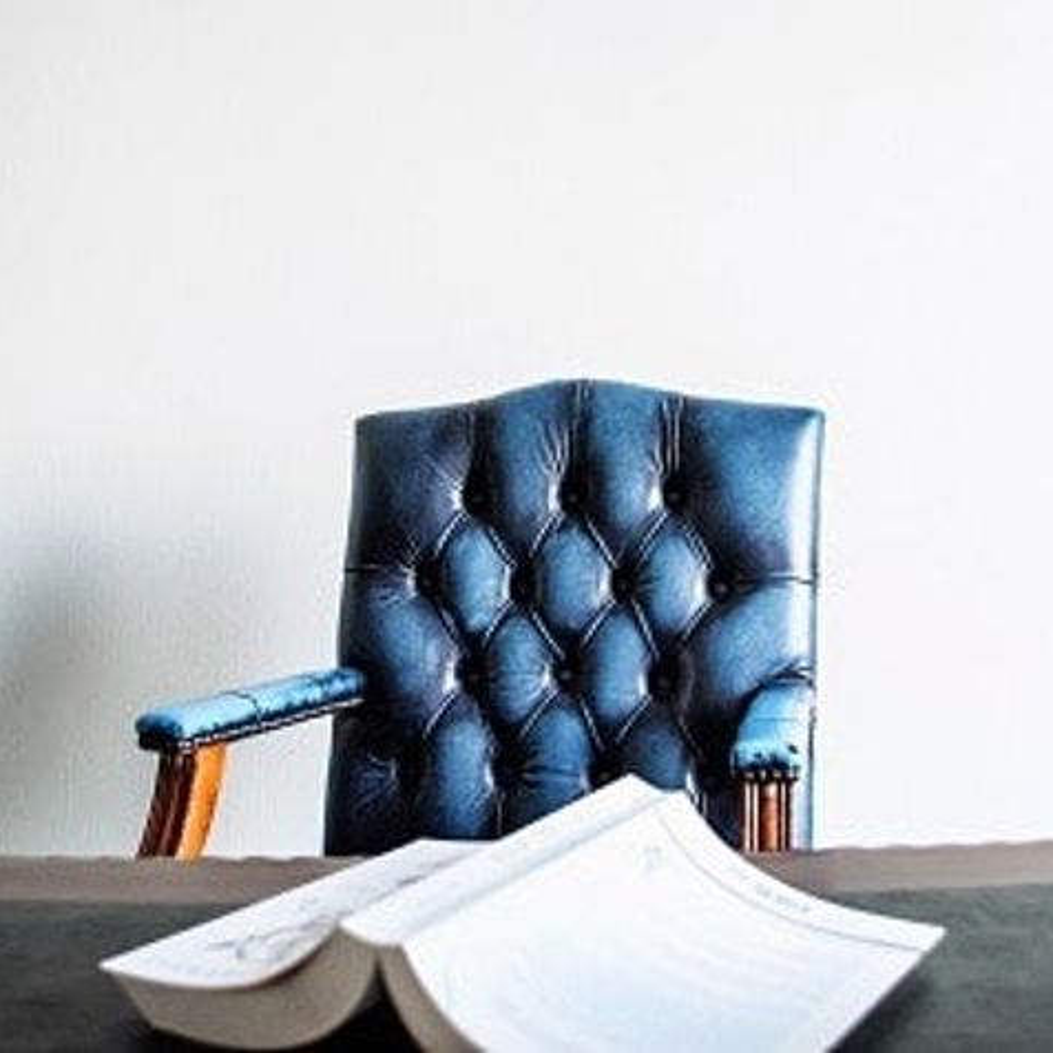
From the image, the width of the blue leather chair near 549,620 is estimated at 0.54 m.
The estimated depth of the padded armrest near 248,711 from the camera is 2.22 m.
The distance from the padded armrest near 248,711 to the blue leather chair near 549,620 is 0.36 m.
